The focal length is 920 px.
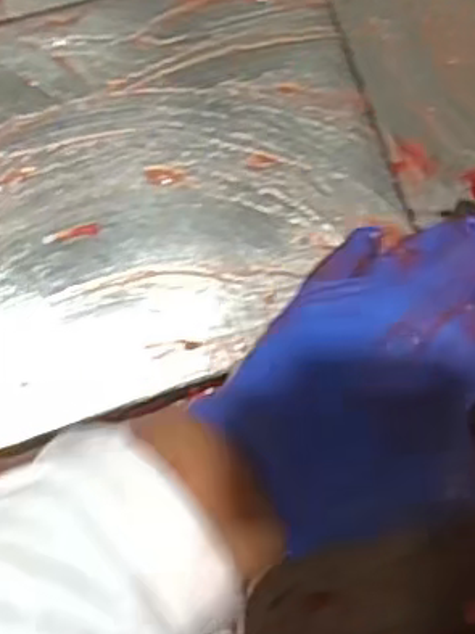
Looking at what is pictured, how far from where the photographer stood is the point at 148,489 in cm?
27.1

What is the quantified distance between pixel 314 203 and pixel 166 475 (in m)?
0.191

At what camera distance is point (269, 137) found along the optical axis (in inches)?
16.98

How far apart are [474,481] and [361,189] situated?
0.162 m

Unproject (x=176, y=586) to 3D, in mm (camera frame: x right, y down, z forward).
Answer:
(-18, 79, 265)

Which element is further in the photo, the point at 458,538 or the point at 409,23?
the point at 409,23

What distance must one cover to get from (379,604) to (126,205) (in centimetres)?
26.3

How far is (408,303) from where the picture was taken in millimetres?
334

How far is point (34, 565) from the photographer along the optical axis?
0.255 meters

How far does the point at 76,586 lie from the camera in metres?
0.255

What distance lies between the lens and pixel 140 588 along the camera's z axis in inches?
10.24

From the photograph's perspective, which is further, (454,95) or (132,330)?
(454,95)

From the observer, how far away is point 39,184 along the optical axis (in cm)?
41.6

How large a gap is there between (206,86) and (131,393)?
0.478ft

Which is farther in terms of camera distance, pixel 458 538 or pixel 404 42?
pixel 404 42

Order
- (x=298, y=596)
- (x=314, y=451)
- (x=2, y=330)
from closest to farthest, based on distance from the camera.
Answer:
(x=314, y=451)
(x=2, y=330)
(x=298, y=596)

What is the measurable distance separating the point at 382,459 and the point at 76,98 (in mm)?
223

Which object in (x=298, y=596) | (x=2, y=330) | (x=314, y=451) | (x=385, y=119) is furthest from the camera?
(x=385, y=119)

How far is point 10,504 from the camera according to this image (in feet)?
0.895

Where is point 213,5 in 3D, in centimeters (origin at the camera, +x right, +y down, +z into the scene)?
(-1.1, -14.5, 44.1)

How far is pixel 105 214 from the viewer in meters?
0.415

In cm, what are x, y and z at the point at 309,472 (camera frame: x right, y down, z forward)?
(2.4, 5.2, 30.5)

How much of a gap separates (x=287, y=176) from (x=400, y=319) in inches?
4.96
